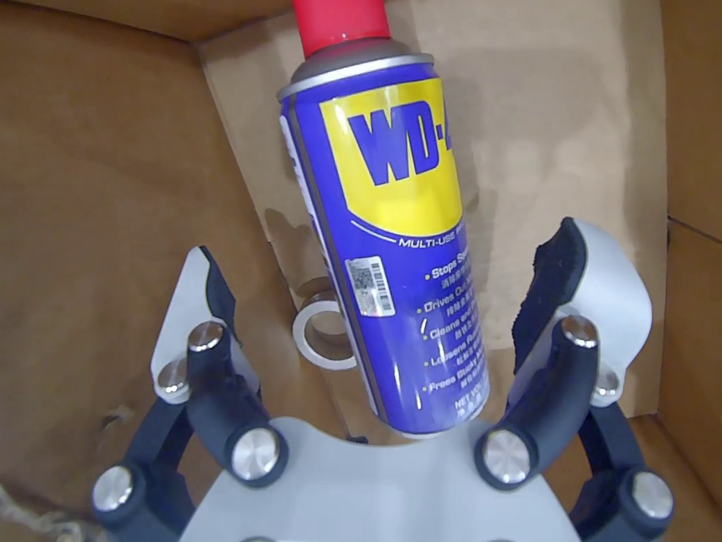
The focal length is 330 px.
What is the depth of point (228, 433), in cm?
6.4
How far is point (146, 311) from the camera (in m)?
0.11
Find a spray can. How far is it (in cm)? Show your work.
Position in the image: (386, 207)
Edge pixels: (306, 207), (458, 181)
Size in the image = √((458 − 306)² + (207 − 181)²) = 154 px
Physical size ≈ 5.9 cm
Distance from the camera = focal length × physical size / size in the image = 330 × 5.9 / 154 = 12.6 cm
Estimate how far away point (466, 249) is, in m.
0.14
